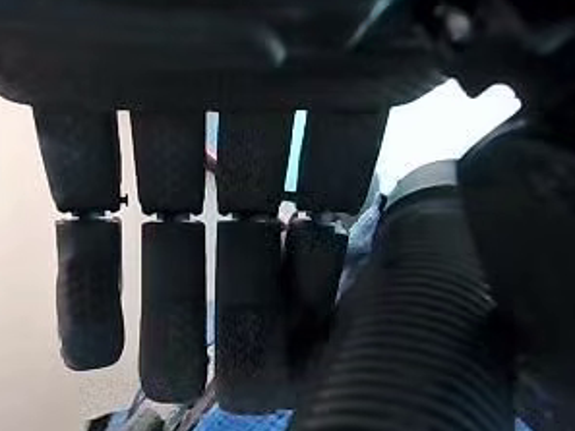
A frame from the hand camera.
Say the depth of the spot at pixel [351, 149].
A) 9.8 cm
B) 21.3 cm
A) 9.8 cm
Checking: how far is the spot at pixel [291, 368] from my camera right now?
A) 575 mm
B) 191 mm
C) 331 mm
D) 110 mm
D) 110 mm
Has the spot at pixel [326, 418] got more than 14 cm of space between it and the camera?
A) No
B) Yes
A) No
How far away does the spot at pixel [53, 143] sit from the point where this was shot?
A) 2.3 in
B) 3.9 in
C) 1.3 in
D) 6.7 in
B) 3.9 in
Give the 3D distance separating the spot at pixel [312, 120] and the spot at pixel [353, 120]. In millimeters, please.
6 mm
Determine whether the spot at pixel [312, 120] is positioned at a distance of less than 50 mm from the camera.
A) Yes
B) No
B) No
